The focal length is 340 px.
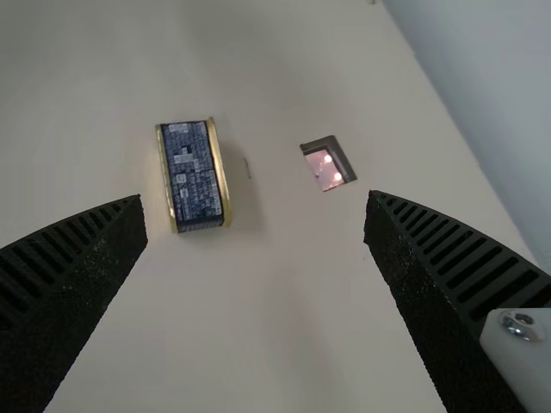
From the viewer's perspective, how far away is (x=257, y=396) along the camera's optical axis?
292 millimetres

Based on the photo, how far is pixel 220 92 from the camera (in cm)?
38.6

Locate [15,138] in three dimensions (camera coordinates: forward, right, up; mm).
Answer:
(307, -239, 62)

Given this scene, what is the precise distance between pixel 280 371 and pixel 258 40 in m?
0.382

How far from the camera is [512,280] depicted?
0.237ft

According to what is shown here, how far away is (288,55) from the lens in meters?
0.435

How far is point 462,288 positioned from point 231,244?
0.273 meters

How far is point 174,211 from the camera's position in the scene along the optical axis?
0.277 meters

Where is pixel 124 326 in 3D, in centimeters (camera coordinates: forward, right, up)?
(28.5, -12.9, -10.2)

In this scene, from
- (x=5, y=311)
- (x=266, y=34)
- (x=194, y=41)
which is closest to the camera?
(x=5, y=311)

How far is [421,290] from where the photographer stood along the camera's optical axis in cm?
8.5

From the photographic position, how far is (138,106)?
35.1cm

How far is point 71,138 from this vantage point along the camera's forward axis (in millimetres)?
322

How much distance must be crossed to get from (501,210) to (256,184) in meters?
0.344

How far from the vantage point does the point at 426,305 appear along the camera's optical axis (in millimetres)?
83

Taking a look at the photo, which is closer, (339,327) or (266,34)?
(339,327)

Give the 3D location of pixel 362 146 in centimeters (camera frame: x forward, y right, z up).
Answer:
(42.3, 10.7, 7.4)

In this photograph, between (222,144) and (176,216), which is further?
(222,144)

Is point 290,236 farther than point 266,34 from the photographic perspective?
No

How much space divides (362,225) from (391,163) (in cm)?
10.1

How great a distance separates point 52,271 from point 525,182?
572 mm

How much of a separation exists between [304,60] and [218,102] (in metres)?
0.140

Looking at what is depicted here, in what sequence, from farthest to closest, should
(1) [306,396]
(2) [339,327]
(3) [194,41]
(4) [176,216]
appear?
(3) [194,41] > (2) [339,327] > (1) [306,396] > (4) [176,216]
